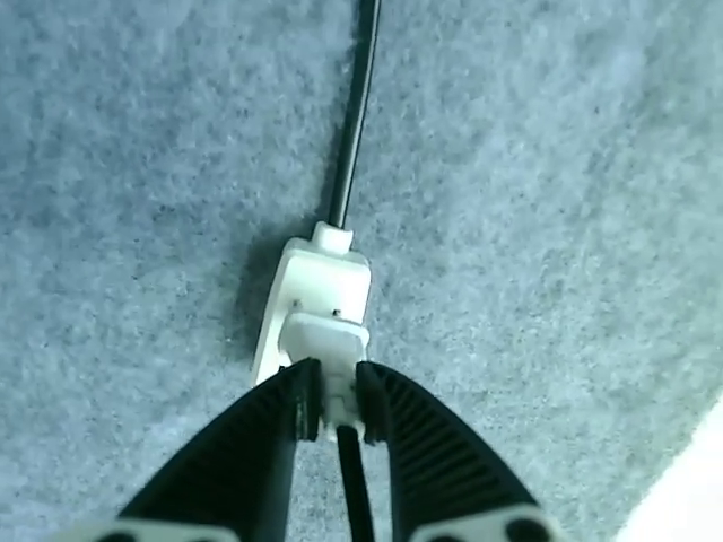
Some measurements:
From the camera's point of view, which is nearer: the spot at pixel x=310, y=194 or the spot at pixel x=515, y=352? The spot at pixel x=310, y=194.
From the camera's point of view, which is nearer: the spot at pixel x=170, y=378 or the spot at pixel x=599, y=16? The spot at pixel x=599, y=16.
From the camera's point of view, which is nearer: the spot at pixel x=38, y=506 or the spot at pixel x=377, y=280? The spot at pixel x=377, y=280.
Is the separation between the spot at pixel x=379, y=375 and the camera under 200 millimetres? Reply YES or NO. YES.
distance the spot at pixel x=599, y=16 and the spot at pixel x=38, y=506
No need to be exact. Approximately 236 millimetres.
